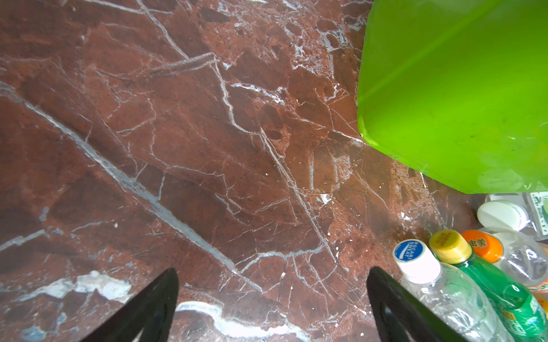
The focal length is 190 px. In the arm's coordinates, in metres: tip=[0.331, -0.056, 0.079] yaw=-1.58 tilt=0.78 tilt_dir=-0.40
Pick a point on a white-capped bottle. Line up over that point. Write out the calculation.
White-capped bottle: pixel (417, 260)
Going straight down, the gripper lands at: (240, 257)
Error right in the image ≈ 0.146 m
Error up in the image ≈ -0.005 m
Image right, in the arm's axes = (cos(yaw), sin(yaw)) = (cos(-1.58), sin(-1.58)) = (-0.009, -1.000)
Image up, in the arm's axes = (-sin(yaw), cos(yaw)) = (1.000, -0.009)
Move = error right · image right + error up · image up = 0.146 · (-0.009, -1.000) + (-0.005) · (1.000, -0.009) = (-0.006, -0.146) m
Target = tip + move = (0.331, -0.056) + (-0.006, -0.146) = (0.325, -0.202) m
Length of the move = √((-0.006)² + (-0.146)²) = 0.146 m
Lined up before moving (within 0.02 m)? 0.146 ≥ 0.02, so no
